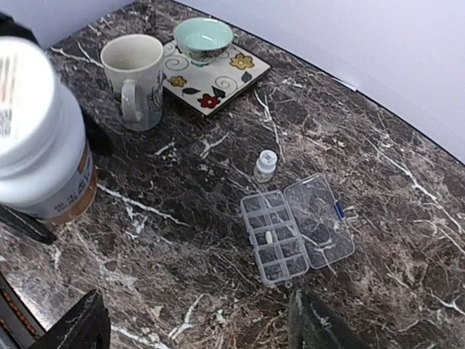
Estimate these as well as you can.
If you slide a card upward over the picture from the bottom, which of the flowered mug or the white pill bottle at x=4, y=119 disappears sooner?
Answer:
The white pill bottle.
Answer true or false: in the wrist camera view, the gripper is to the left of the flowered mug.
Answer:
False.
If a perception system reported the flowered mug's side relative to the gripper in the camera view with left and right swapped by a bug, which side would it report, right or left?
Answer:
Right.
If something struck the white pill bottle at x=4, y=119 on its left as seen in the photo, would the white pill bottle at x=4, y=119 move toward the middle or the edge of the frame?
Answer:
The middle.
